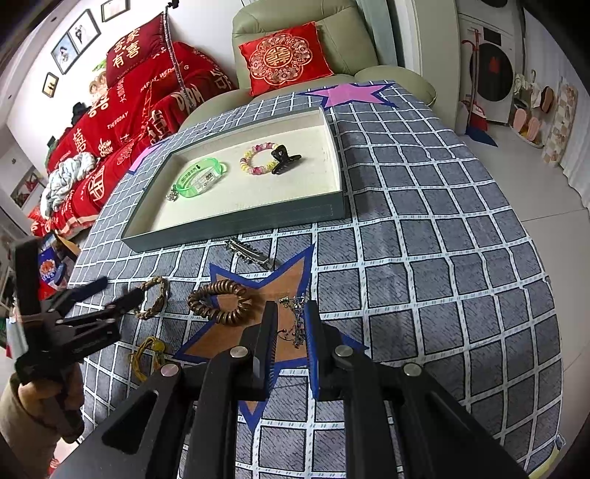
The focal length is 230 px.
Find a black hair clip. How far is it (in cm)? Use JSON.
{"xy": [279, 153], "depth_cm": 26.7}
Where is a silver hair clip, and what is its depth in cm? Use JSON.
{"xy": [250, 255], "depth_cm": 21.3}
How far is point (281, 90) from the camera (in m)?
0.816
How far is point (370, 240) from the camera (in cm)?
19.1
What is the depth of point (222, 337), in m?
0.179
